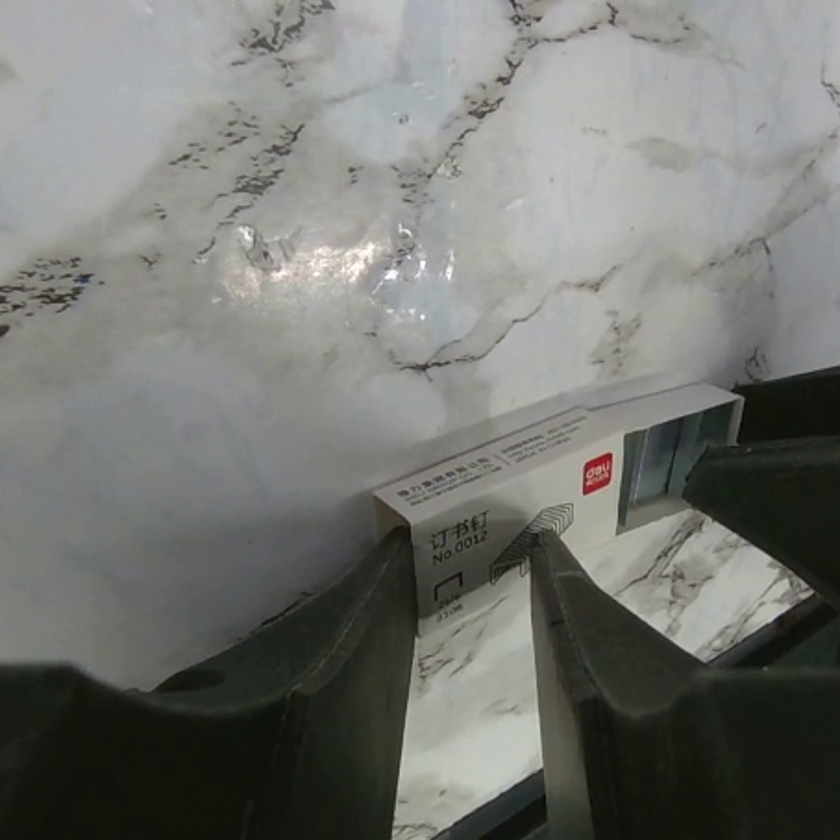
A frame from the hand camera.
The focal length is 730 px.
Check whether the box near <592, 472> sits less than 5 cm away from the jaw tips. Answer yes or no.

yes

